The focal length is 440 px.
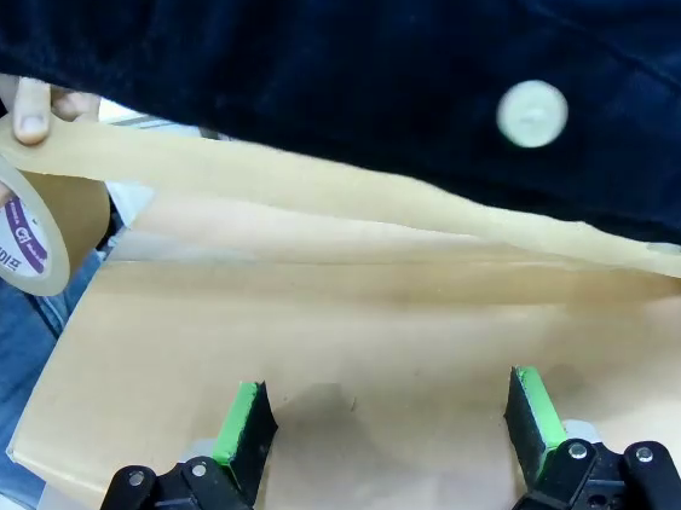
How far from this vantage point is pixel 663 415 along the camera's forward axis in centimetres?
13.6

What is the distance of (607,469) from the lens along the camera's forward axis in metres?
0.082

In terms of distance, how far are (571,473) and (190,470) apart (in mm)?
87

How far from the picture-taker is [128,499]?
76 millimetres

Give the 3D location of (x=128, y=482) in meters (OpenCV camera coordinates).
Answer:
(-0.047, 0.051, 0.081)

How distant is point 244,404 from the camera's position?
4.83 inches

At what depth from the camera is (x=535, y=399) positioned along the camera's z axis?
0.383 ft

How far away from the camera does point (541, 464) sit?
0.316 feet

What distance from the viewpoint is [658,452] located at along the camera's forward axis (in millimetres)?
77

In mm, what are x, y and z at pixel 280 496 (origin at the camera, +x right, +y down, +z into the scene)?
(-22, 85, 139)

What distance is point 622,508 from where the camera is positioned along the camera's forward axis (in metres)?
0.075
